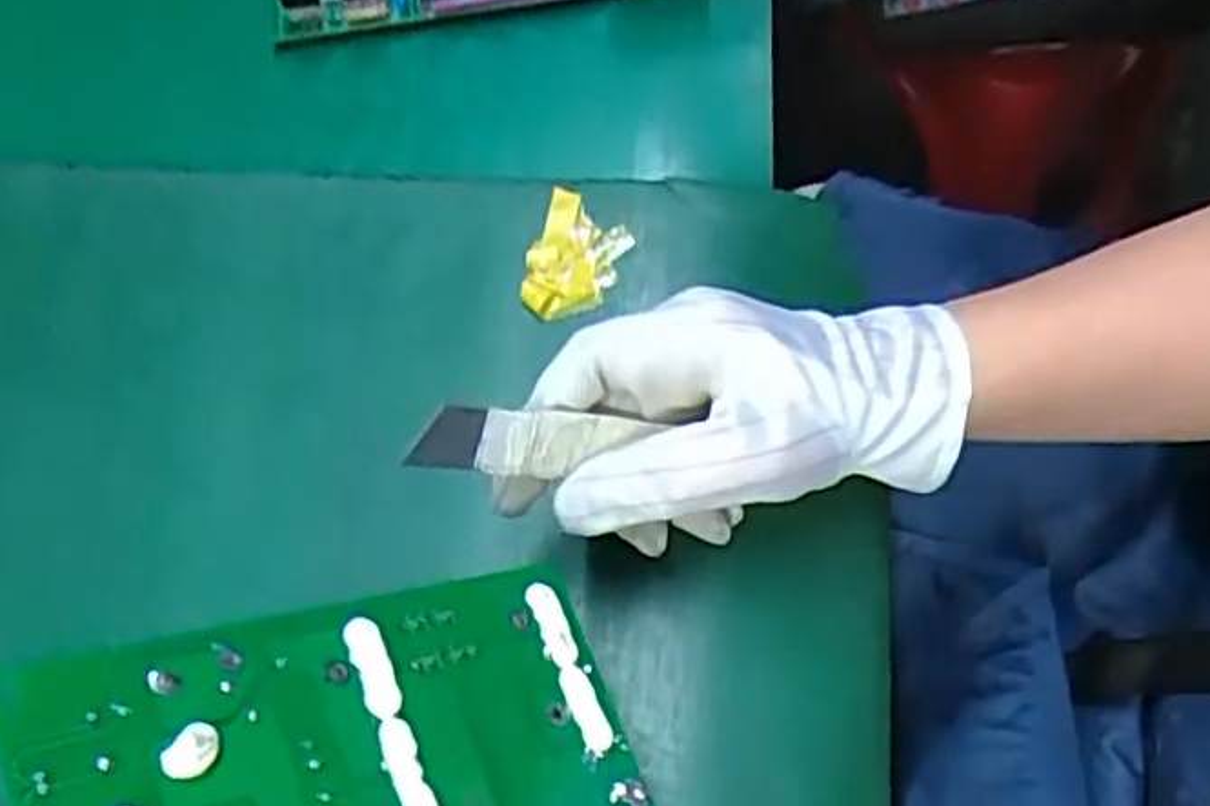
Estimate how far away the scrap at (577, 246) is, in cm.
42.7
